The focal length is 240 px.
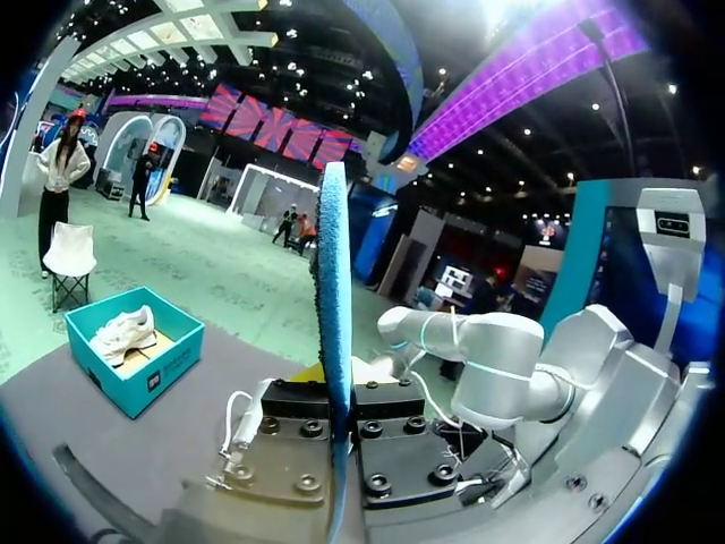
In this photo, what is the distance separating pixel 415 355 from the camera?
637 mm

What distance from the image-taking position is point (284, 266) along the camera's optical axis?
530.4 centimetres

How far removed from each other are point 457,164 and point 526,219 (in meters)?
2.433

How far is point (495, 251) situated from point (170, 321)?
6344 millimetres

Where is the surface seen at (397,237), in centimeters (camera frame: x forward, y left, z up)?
(639.0, -116.7, 91.0)

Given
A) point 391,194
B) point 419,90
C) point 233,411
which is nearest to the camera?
point 233,411

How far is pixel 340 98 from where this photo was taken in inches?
204.91

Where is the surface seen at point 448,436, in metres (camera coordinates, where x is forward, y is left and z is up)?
(1.650, -0.843, -1.485)

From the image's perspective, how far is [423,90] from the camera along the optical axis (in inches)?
148.60

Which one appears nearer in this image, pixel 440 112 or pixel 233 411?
pixel 233 411

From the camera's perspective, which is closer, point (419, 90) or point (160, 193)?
point (419, 90)

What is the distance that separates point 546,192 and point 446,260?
352.9 cm

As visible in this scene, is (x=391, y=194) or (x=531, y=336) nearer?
(x=531, y=336)

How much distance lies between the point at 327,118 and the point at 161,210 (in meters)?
5.504

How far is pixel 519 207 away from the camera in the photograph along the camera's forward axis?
205.12 inches

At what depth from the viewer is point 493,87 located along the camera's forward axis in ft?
9.919

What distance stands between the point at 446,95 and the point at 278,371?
5.644m

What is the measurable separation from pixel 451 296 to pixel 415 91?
475.2cm

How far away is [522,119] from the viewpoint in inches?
131.05

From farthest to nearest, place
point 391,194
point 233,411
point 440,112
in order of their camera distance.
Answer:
point 391,194 > point 440,112 > point 233,411

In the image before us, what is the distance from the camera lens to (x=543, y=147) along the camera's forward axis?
11.684 ft

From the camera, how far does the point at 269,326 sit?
2.669 m

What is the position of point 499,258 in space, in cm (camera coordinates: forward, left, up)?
(515.6, -358.5, 29.9)
